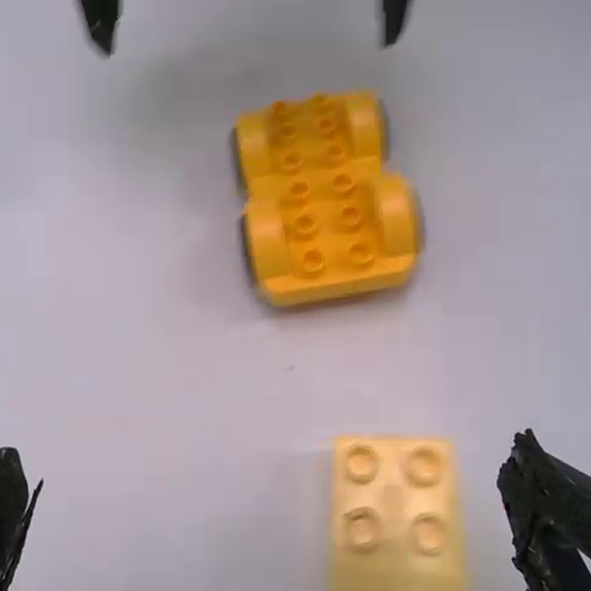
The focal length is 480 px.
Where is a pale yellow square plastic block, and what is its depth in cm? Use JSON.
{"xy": [395, 520], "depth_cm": 12.1}
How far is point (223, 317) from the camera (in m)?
0.18
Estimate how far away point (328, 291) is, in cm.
16.3
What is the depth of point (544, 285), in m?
0.17
